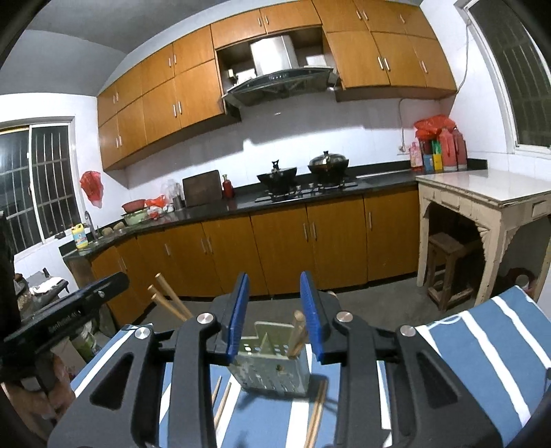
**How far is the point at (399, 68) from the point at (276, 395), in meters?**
approximately 2.00 metres

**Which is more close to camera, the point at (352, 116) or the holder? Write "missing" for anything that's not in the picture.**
the holder

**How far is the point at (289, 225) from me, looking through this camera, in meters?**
approximately 1.42 metres

